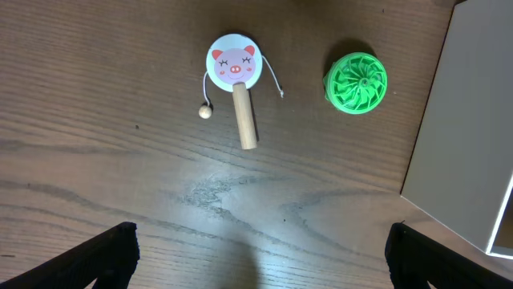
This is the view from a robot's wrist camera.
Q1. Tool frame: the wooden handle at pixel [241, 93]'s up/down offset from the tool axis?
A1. up: 0.011 metres

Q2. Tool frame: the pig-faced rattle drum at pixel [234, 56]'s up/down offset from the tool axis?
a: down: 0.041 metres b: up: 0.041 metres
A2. b

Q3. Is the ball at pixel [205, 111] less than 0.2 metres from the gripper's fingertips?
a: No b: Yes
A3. b

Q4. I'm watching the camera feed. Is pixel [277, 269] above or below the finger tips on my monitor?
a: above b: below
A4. b

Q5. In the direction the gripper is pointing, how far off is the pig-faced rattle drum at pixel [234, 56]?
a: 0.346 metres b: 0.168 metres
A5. b

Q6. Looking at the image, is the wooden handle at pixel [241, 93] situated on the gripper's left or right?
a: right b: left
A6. b

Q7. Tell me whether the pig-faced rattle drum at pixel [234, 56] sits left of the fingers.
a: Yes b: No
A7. a

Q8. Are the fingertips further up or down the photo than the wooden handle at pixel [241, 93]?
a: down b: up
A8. a

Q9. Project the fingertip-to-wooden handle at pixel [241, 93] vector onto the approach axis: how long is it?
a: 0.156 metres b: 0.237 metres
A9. a

